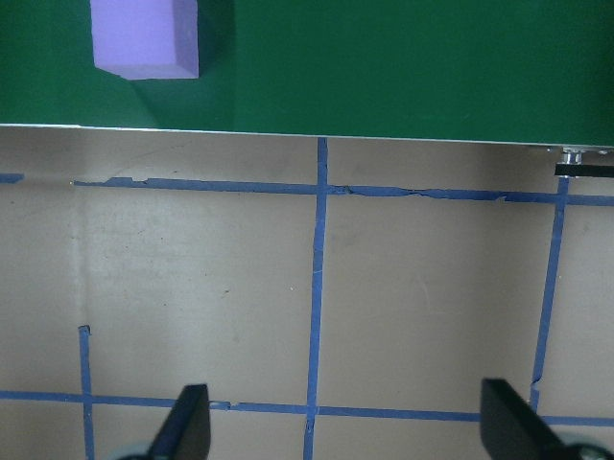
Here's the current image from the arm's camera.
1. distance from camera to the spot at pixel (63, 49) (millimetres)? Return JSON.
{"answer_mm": 363}
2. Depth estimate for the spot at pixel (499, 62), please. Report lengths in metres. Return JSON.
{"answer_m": 0.357}
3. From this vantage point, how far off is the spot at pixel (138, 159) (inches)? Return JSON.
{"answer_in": 17.6}
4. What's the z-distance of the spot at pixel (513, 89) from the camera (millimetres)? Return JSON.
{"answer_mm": 360}
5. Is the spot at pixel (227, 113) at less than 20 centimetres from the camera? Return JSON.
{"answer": false}
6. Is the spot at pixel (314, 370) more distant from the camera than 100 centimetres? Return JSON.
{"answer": false}
